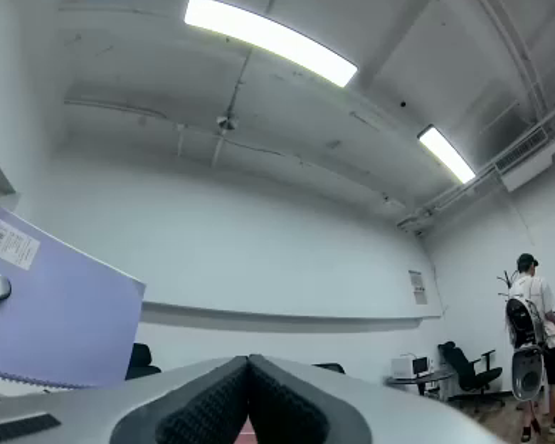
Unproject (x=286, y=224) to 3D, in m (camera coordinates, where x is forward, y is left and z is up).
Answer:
(2.497, -0.108, -0.023)

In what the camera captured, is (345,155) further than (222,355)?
Yes

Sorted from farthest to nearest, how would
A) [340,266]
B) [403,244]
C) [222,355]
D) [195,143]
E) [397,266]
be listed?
[403,244], [397,266], [340,266], [195,143], [222,355]

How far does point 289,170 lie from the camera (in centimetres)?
265.6

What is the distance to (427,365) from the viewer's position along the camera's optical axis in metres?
2.000

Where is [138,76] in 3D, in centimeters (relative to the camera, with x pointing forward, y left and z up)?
(166.6, 128.0, 147.5)

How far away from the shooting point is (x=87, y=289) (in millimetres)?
220

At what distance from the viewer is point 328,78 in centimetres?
151.1

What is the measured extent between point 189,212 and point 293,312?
1403 millimetres

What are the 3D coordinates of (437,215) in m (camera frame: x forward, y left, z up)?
(3.689, -3.020, 0.192)

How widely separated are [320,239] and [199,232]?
145.6 cm

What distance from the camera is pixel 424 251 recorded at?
4.002 meters

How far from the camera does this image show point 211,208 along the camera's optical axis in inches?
83.64

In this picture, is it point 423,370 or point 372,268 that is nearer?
point 423,370

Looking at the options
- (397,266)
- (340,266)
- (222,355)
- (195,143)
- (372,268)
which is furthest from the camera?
(397,266)

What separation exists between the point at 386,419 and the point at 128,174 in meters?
2.435

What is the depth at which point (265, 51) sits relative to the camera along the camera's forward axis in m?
1.589

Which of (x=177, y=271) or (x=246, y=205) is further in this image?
(x=246, y=205)

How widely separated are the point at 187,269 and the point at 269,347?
1068 millimetres

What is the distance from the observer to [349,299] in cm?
239.3

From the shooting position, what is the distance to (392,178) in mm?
3182

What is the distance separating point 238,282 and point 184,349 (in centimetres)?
74.8

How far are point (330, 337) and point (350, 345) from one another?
1.055ft
